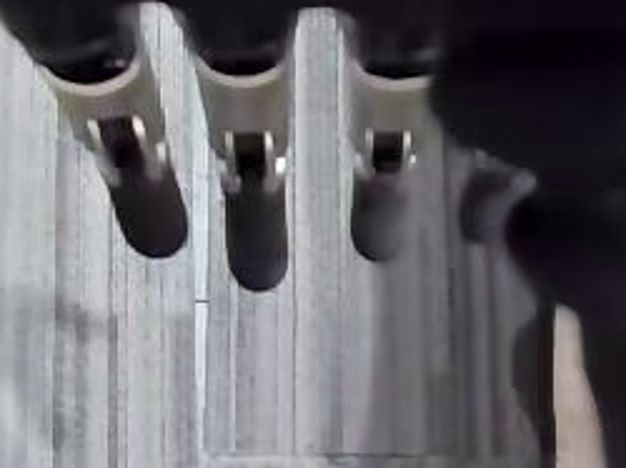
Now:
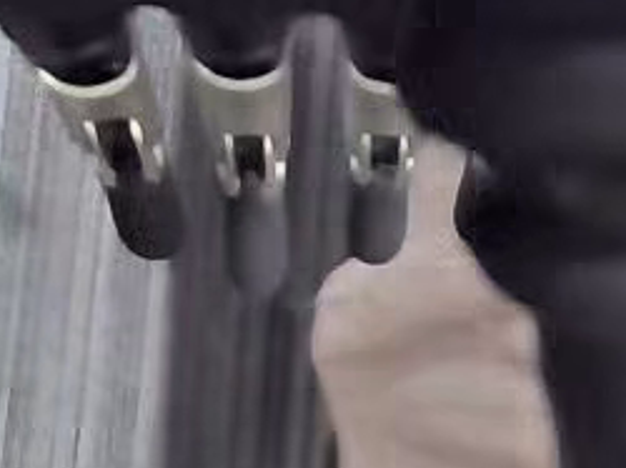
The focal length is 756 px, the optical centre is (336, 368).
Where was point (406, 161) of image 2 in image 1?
on the gripper
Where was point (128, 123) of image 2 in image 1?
on the gripper
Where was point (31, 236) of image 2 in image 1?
hidden
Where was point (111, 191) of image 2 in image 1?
on the gripper
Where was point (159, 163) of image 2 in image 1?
on the gripper
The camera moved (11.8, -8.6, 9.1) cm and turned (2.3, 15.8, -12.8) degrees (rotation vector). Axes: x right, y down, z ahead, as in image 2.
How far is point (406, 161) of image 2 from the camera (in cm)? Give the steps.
Same point in image 1: it moves with the camera, so can't triangulate
Depth by eye: about 14.5 cm
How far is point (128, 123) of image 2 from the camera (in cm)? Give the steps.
Same point in image 1: it moves with the camera, so can't triangulate
Depth by eye: about 13.2 cm
